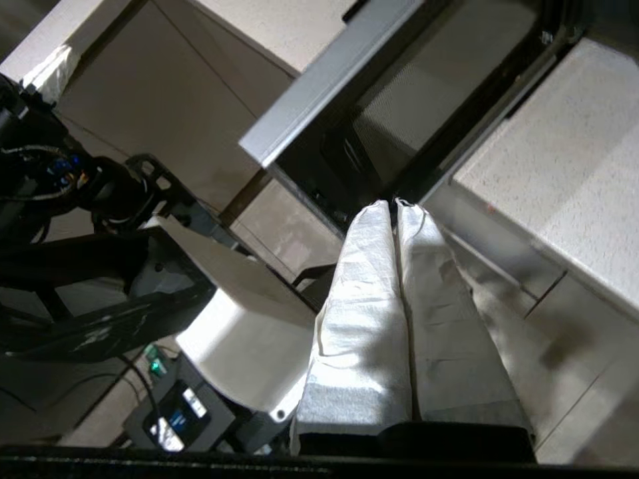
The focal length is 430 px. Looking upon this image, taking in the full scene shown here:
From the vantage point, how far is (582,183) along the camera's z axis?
46.2 cm

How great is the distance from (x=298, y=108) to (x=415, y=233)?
20.6 cm

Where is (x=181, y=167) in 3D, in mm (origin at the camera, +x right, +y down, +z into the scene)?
(-437, -230, 1394)

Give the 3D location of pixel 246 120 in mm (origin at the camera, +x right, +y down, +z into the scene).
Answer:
(-233, -385, 1399)

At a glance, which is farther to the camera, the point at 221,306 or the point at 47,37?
the point at 47,37

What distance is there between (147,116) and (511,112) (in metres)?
0.999

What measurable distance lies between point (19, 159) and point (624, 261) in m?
0.705

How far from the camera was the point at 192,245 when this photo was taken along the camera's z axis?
1.365ft

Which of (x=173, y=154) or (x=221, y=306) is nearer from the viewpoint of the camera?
(x=221, y=306)

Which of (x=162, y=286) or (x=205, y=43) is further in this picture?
(x=205, y=43)

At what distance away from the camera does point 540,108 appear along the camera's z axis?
497 mm

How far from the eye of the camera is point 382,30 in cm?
27.8

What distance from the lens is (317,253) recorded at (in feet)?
4.844

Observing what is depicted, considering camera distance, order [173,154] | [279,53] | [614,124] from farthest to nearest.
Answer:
[173,154]
[279,53]
[614,124]

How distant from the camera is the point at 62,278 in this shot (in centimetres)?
33.8

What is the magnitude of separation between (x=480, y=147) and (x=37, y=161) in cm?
55.1

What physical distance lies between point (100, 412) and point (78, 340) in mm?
1454

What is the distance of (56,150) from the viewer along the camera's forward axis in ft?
1.858

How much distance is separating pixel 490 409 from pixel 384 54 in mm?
269

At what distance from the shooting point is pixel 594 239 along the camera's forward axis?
444 millimetres

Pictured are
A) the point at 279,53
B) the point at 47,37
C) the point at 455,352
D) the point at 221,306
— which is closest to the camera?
the point at 455,352

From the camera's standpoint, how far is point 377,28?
0.279 meters

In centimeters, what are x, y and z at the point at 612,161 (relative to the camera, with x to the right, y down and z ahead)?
(32.9, -8.7, 45.5)
